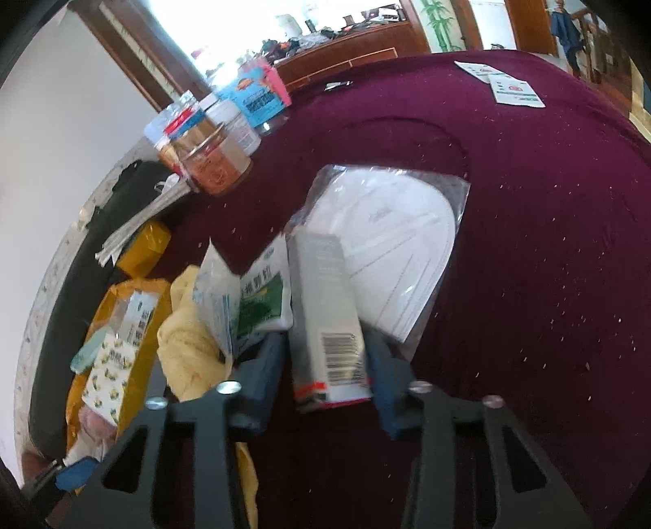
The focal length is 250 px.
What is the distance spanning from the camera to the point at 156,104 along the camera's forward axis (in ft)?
3.370

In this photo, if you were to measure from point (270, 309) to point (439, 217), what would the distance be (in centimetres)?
11.6

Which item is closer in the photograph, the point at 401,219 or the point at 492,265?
the point at 492,265

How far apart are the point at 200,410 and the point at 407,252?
0.422 ft

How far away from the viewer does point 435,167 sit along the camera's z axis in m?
0.177

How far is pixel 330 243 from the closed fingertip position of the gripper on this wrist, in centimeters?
5.5

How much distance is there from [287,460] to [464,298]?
128 millimetres

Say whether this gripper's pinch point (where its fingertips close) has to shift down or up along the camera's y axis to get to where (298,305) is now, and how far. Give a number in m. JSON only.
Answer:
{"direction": "up", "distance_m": 0.022}

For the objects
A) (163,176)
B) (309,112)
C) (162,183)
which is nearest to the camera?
(309,112)

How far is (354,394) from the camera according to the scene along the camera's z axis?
93 millimetres

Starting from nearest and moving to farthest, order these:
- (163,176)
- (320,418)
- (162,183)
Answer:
(320,418) < (162,183) < (163,176)

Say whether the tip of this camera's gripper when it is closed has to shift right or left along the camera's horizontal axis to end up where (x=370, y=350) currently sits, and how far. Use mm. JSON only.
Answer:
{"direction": "right", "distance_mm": 19}

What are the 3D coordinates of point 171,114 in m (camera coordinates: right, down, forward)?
(-0.267, -0.277, 0.308)

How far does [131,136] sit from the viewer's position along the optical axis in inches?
41.88

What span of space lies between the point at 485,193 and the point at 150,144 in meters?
1.870

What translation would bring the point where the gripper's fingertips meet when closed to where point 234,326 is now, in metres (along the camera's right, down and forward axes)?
(-0.052, -0.007, 0.002)

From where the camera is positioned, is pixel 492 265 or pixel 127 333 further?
pixel 127 333

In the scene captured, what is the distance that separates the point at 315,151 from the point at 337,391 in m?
0.264

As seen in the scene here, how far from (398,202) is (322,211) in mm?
59

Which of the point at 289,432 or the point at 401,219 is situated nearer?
the point at 289,432

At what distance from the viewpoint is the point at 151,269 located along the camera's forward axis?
0.318 meters

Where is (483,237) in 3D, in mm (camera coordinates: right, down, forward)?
(96, -22, 128)

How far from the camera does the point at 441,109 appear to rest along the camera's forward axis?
0.224 meters

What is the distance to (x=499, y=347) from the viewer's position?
9.5 centimetres

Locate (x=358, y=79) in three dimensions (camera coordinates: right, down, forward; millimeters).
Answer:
(70, -400, 400)

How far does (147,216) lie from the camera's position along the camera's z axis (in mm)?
291

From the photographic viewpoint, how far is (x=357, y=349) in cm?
10.5
